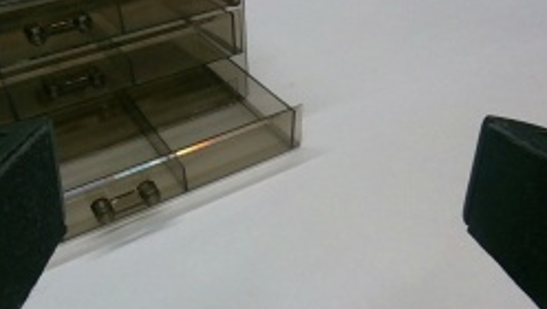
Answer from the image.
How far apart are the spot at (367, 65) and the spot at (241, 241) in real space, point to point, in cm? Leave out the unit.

21.4

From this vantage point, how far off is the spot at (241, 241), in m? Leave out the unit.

0.244

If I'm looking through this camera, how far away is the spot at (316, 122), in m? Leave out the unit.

0.331

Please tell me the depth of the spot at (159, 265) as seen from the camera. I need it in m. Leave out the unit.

0.230

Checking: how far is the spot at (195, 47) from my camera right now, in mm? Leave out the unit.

306

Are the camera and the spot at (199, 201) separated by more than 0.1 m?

yes

